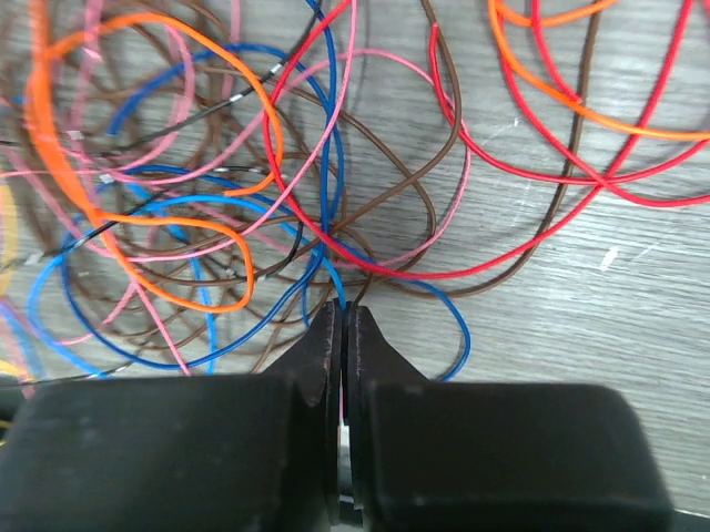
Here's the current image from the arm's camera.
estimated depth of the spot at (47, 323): 18.1 cm
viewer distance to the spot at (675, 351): 14.7 cm
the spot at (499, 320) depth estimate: 15.2 cm
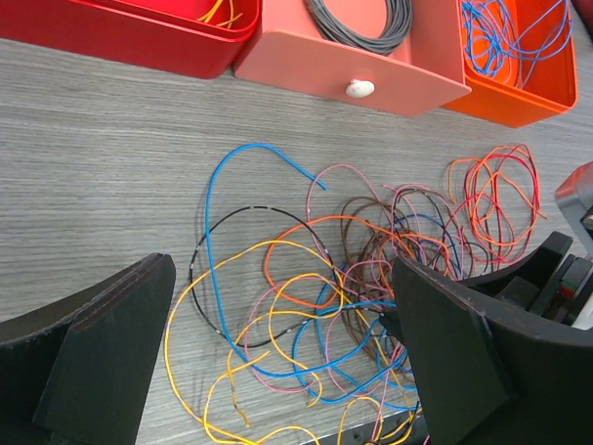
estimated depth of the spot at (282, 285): 28.3 cm
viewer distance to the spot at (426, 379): 11.6 cm
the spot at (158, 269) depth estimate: 13.3 cm
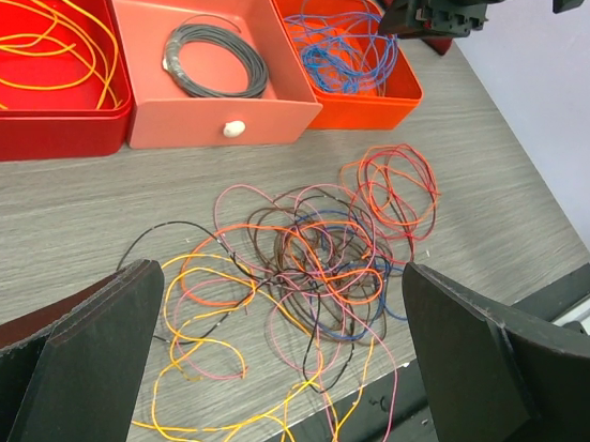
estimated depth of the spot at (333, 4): 57.6 cm
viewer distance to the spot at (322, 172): 47.7 cm
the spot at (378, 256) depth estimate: 45.4 cm
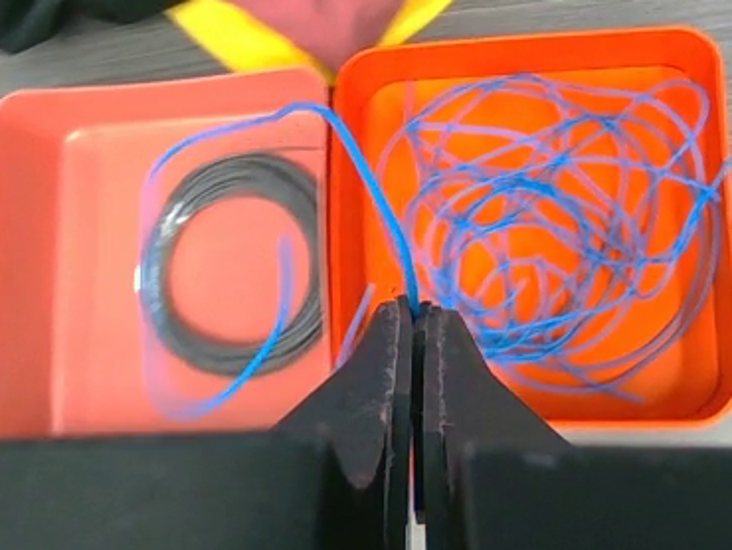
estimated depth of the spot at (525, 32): 41.4 cm
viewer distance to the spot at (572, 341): 39.2 cm
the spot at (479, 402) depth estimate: 9.4 cm
